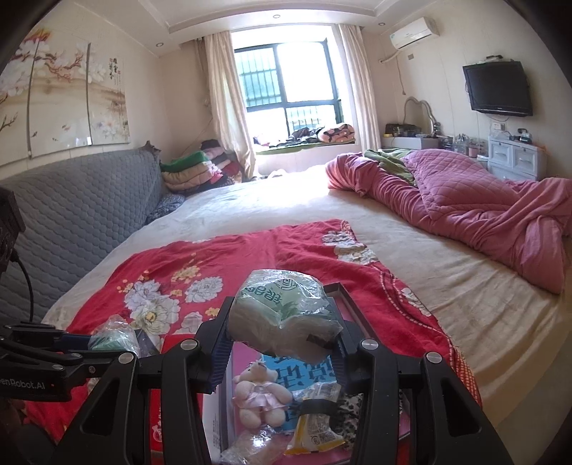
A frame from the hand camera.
Which one is farther, camera-wise: the shallow grey box at (340,288) or the small pink teddy bear at (259,393)? Answer: the shallow grey box
the surface at (462,212) further than 100 centimetres from cam Answer: no
From where the camera is, is the yellow snack packet at (315,426) the more distant one compared to the sponge at (111,338)? Answer: yes
